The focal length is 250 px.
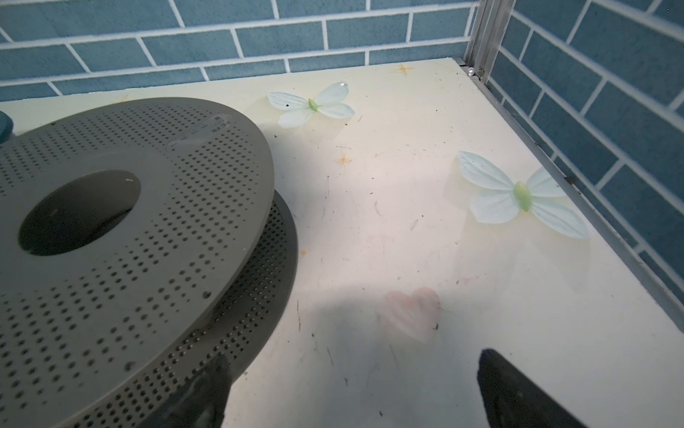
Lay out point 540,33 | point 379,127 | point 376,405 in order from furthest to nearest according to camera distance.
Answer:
point 540,33 → point 379,127 → point 376,405

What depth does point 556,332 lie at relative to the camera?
5.72 inches

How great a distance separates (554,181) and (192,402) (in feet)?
0.939

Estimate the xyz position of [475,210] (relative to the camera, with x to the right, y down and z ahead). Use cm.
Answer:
(11.1, -0.2, 20.4)

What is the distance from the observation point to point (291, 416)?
130 mm

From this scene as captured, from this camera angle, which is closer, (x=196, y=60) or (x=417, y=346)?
(x=417, y=346)

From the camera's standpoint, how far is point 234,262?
0.360ft

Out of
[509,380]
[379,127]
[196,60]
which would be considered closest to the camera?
[509,380]

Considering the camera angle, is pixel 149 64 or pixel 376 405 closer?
pixel 376 405

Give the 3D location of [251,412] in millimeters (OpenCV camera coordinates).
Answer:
(-48, 99, 132)

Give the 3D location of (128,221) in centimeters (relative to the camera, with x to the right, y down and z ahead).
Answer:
(-10.6, 0.4, 12.9)

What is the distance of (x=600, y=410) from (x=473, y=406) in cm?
6.5

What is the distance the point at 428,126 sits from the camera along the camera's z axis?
276mm

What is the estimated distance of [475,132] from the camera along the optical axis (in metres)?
0.265

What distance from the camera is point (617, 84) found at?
22.3cm

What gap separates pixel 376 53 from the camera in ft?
1.305

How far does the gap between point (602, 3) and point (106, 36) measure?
569mm

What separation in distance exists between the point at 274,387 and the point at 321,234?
9.8 cm

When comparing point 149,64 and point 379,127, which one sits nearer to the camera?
point 379,127

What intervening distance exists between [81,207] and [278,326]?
13.7 cm

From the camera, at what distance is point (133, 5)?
33.2cm

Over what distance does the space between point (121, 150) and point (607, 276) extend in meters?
0.330

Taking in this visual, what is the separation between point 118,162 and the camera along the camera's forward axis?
15.9cm
